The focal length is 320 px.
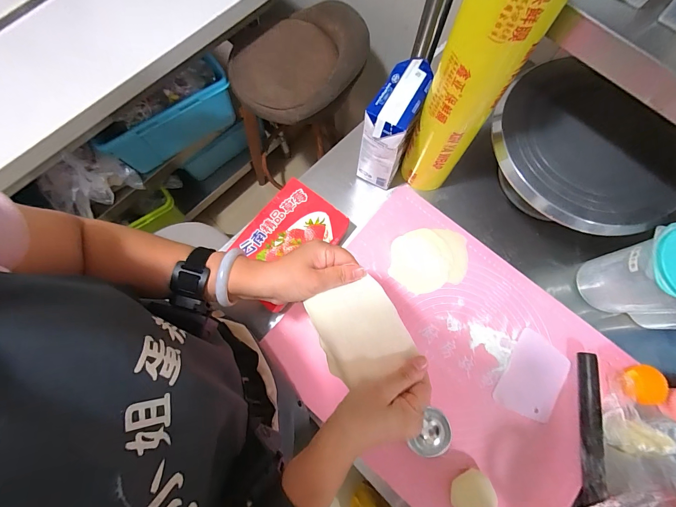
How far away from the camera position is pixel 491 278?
1.831 feet

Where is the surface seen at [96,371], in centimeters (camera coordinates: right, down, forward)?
(-15.7, 7.7, 21.0)

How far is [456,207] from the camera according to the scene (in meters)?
0.59

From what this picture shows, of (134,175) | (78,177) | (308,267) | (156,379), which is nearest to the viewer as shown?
(156,379)

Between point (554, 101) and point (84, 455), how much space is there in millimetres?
650

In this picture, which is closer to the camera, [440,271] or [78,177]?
[440,271]

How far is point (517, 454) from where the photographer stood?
0.49m

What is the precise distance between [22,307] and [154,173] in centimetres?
96.1

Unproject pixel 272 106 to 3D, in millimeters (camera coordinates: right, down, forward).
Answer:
(-164, -367, 809)

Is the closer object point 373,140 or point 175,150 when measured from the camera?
point 373,140

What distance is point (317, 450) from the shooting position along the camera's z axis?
0.961ft

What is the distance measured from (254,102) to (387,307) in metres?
0.70

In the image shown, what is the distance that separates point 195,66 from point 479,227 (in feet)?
2.88

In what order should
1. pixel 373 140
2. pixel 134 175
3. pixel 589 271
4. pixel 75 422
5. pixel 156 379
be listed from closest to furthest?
pixel 75 422 < pixel 156 379 < pixel 373 140 < pixel 589 271 < pixel 134 175

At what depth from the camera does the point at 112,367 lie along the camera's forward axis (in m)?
0.22

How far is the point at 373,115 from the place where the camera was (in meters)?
0.44

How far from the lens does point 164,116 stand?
848 millimetres

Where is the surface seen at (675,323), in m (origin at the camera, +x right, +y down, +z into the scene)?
(0.513, 0.106, 0.491)

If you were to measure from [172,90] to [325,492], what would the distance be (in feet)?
3.26

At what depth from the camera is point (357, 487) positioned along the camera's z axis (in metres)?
1.08

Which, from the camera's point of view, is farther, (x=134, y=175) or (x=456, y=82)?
(x=134, y=175)

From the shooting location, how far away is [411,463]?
1.590 feet

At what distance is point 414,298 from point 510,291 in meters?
0.17
